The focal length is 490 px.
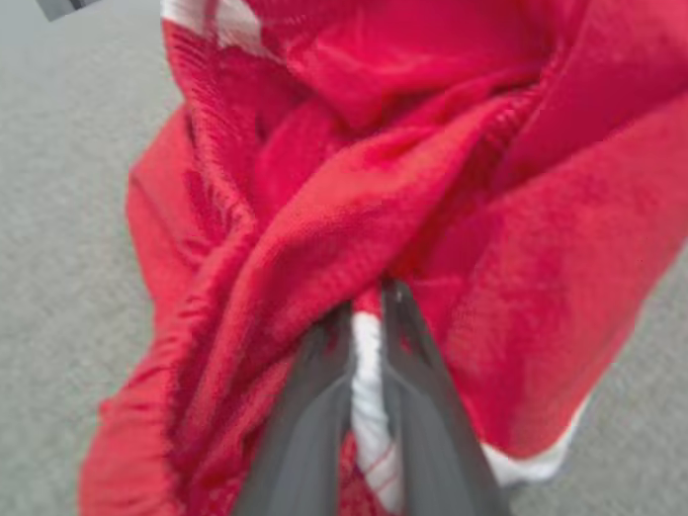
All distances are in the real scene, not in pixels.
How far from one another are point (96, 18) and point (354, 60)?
0.601ft

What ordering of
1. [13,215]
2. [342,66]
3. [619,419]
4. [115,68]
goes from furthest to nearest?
[115,68]
[13,215]
[342,66]
[619,419]

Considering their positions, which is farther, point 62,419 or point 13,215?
point 13,215

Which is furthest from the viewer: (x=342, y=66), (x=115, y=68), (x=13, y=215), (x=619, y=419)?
(x=115, y=68)

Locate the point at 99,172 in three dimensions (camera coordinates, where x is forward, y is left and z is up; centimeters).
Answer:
(16.8, 8.1, 2.9)

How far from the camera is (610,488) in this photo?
0.316ft

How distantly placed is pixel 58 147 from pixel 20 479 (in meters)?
0.119

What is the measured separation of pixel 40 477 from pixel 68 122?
135 mm

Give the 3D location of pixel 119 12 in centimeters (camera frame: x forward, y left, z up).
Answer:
(25.3, 11.4, 12.5)

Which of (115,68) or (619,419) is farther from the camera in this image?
(115,68)

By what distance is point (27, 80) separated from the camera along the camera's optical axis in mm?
218

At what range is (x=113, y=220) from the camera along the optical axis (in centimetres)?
15.2

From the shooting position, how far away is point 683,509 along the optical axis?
93 mm

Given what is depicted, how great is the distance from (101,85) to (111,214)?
0.270ft

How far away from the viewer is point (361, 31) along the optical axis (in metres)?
0.138

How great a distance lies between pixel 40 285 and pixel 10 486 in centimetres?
5.5

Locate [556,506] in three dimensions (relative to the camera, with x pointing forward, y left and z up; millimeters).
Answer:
(95, -44, -51)

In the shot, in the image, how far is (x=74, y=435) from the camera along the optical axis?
0.368 feet

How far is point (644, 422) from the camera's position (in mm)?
103

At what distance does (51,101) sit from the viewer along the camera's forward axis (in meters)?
0.203

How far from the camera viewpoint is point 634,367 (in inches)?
4.35

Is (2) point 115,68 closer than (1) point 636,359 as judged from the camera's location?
No

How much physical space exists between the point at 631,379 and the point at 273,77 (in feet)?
0.421
